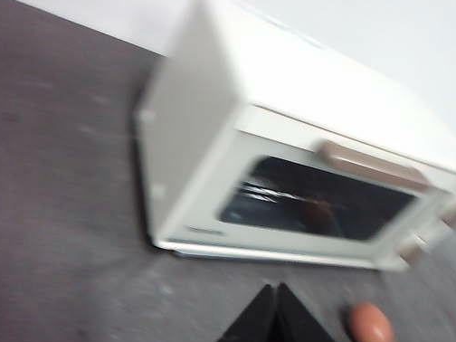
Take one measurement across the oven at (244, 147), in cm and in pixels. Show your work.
Real size ≈ 41.3 cm
Edges: (144, 96), (432, 244)
Apparent size = sqrt((432 - 144)^2 + (244 - 96)^2) = 324 px
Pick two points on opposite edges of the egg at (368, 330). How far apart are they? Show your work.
Real size ≈ 4.5 cm
Edges: (355, 340), (386, 318)
Apparent size = sqrt((386 - 355)^2 + (340 - 318)^2) = 38 px
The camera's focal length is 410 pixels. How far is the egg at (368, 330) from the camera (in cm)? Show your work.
Depth = focal length * real size / apparent size = 410 * 4.5 / 38 = 48.6 cm
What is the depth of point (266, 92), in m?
0.304
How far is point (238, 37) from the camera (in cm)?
35.7
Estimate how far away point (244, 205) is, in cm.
38.3
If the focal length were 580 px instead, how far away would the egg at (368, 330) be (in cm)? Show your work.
Depth = focal length * real size / apparent size = 580 * 4.5 / 38 = 68.7 cm
